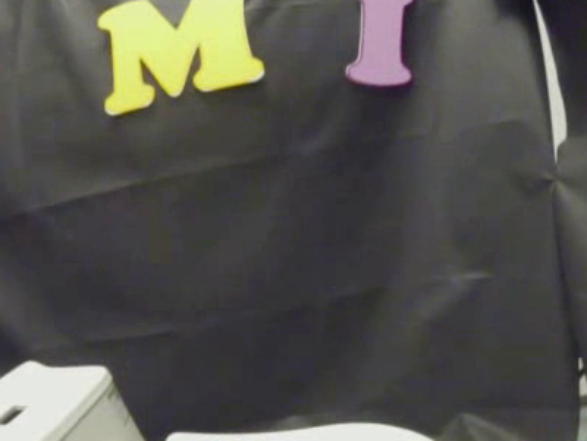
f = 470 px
Question: Estimate the distance between the camera and pixel (295, 224). A rough figure will do.
Answer: Approximately 1119 millimeters.

Question: Taking depth into account, what's the distance between the black cloth wall @ (266, 246) and pixel (515, 152)? A rough figure will do.
Answer: They're about 628 millimeters apart.

Question: Quick check: how far is pixel (376, 269) from pixel (144, 140)? A rough figure will do.
Answer: Roughly 671 millimeters in a straight line.

Question: Distance between pixel (295, 224) and pixel (162, 331) please
A rough figure will do.
Answer: Approximately 467 millimeters.

